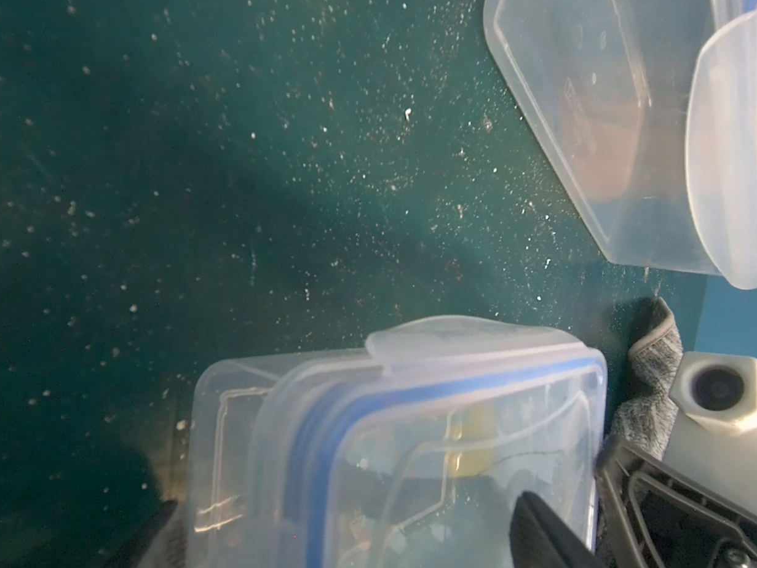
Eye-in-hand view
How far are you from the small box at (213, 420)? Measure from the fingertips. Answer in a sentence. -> Distance is 3.9cm.
